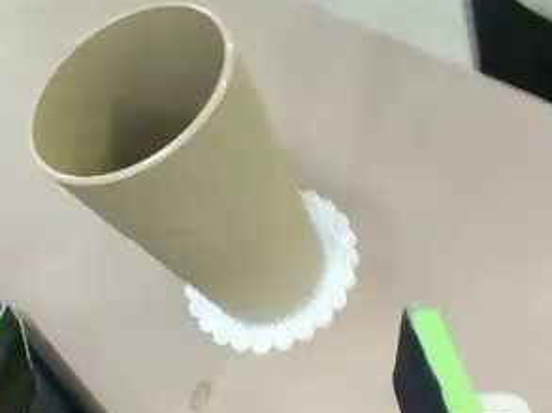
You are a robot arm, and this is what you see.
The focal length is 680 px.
**From the camera, how far is the surface at (411, 6)? Tell me briefly.**
1.582 m from the camera.

**Is it the surface at (315, 257) or the surface at (144, 100) that's closer to the camera? Answer in a sentence.**
The surface at (144, 100) is the nearer one.

**In this picture, how far from the camera is the surface at (159, 383)? Answer in a sentence.**
The surface at (159, 383) sits about 0.351 m away.

**I want to know how far the surface at (353, 370) is from the surface at (144, 100). Tell me briefly.**
0.159 m

**Straight-line distance, the surface at (85, 395) to the surface at (159, 383)? Tell me briefly.**
roughly 0.045 m

**I'd like to know the distance between the surface at (411, 6) and the surface at (315, 257). Tell me briefly.**
Approximately 1.381 m.

**Please report the distance between the lens and the surface at (353, 370). Tell me briefly.**
0.321 m.

